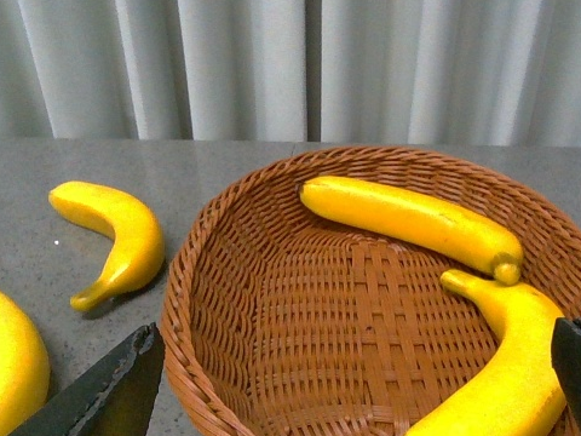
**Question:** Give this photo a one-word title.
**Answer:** Bananas

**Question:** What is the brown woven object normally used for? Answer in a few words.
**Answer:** Holding or carrying things

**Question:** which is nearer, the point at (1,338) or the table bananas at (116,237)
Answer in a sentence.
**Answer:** Between the point at (1,338) and the table bananas at (116,237), the lens is nearest to the point at (1,338).

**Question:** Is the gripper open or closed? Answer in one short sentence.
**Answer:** The gripper is open, with its fingers far apart.

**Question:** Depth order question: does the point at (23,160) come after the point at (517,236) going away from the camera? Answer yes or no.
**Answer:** Yes

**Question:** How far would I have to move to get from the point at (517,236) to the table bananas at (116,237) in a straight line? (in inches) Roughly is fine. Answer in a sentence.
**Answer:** From the point at (517,236) to the table bananas at (116,237) it is 12 inches.

